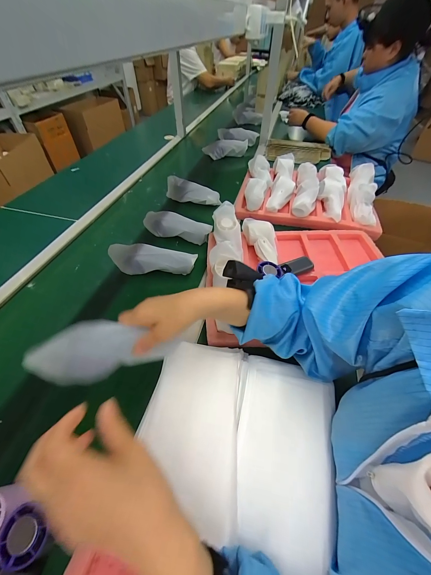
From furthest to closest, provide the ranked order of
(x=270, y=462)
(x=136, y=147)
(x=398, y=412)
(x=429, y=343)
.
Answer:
(x=136, y=147), (x=270, y=462), (x=398, y=412), (x=429, y=343)

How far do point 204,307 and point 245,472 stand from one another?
21.2 cm

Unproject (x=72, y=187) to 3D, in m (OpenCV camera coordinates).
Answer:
(-0.536, -0.375, 0.886)

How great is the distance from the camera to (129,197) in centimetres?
80.4

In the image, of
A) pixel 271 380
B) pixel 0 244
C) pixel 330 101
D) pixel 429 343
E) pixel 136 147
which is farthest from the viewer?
pixel 330 101

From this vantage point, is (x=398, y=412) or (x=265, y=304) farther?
(x=265, y=304)

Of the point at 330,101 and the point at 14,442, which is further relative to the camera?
the point at 330,101

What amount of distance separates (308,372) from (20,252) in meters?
0.930

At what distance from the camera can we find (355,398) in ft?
0.909

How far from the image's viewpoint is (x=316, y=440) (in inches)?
12.88

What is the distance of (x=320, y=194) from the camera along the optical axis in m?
0.731

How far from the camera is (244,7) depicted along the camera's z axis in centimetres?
44.9

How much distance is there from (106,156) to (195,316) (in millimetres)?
1023

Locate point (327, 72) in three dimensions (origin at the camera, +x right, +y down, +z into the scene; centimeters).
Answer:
(68.7, -132.5, 145.6)

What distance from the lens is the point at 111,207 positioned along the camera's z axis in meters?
0.761

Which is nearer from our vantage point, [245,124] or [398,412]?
[398,412]

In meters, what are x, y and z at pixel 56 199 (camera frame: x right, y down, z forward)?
(-0.556, -0.308, 0.827)

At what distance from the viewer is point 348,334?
0.885 ft

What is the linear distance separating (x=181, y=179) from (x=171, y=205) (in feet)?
0.292

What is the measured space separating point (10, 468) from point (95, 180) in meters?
0.960

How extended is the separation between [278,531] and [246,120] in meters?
1.599

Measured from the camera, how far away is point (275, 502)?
279 mm

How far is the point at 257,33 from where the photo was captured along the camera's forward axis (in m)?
0.540
